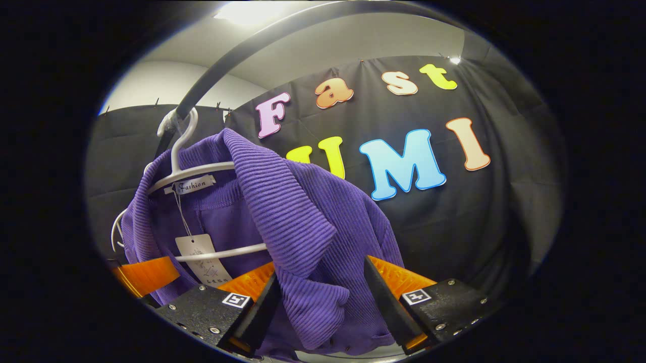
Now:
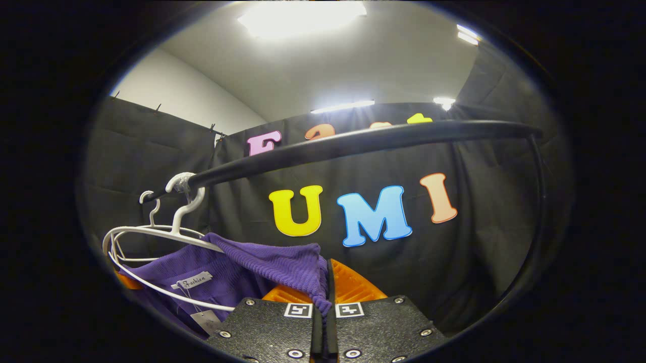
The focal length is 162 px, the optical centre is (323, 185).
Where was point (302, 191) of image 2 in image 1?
[320, 145]
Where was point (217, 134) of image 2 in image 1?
[224, 110]
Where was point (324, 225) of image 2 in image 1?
[349, 178]
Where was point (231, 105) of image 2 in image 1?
[230, 82]
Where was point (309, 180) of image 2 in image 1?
[326, 134]
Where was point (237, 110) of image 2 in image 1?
[237, 85]
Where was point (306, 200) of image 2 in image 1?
[326, 154]
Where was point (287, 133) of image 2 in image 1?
[295, 93]
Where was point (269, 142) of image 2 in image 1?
[279, 104]
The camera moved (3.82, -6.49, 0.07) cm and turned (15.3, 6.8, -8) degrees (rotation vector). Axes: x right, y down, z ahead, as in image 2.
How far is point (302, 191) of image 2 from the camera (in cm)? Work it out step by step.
In image 1: (320, 145)
Lens distortion: too large to triangulate
Depth ≈ 96.8 cm
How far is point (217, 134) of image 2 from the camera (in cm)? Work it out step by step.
In image 1: (224, 110)
Lens distortion: too large to triangulate
Depth ≈ 131.3 cm
